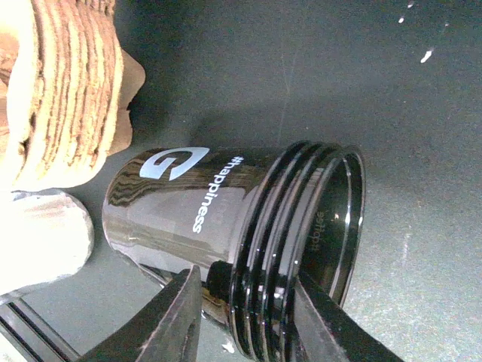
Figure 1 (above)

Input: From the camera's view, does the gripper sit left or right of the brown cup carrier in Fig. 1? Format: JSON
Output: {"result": "right"}
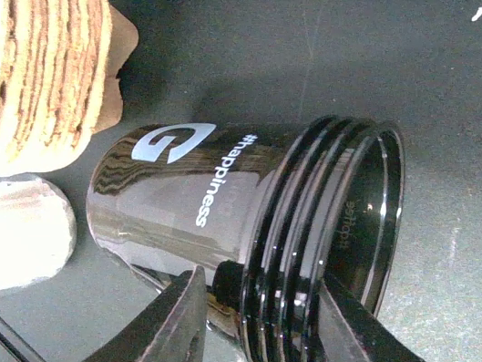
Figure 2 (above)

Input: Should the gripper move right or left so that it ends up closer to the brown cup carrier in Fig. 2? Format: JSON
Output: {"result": "left"}
